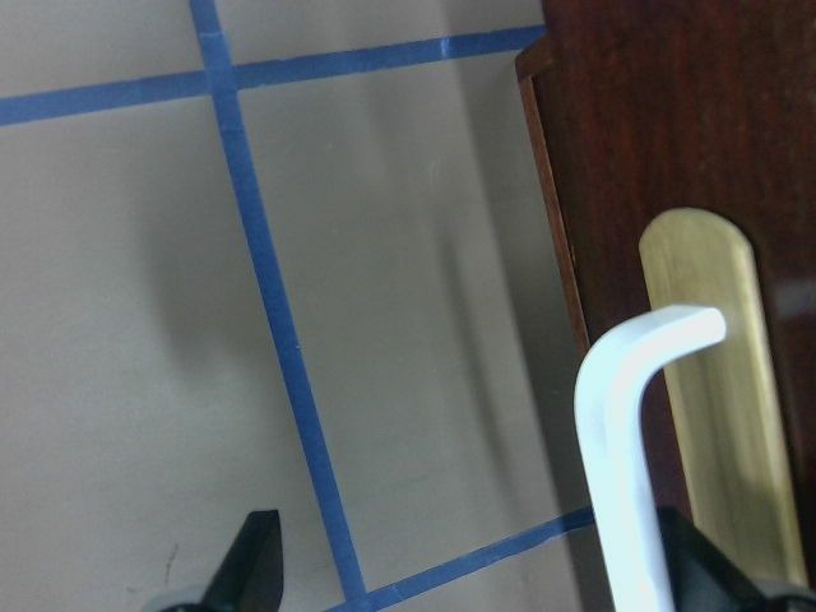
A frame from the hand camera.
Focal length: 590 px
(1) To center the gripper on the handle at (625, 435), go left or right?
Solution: Easy: right.
